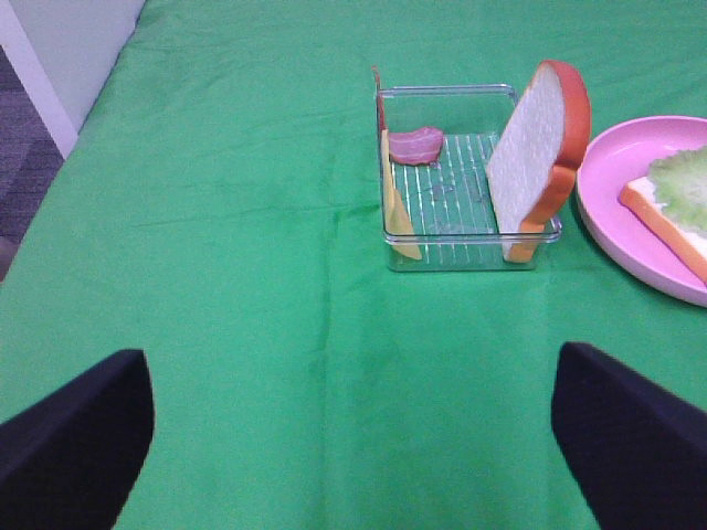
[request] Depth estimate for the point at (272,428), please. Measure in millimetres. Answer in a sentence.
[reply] The point at (272,428) has a depth from the camera of 364mm.
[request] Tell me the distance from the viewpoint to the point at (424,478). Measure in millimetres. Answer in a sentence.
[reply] The camera is separated from the point at (424,478) by 342mm.
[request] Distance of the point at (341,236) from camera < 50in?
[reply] yep
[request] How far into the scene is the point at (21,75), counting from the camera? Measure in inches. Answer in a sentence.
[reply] In camera coordinates, the point at (21,75) has a depth of 21.4in.
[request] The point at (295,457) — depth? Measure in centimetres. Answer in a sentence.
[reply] The camera is separated from the point at (295,457) by 35.2cm.
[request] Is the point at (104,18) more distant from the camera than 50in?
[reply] nope
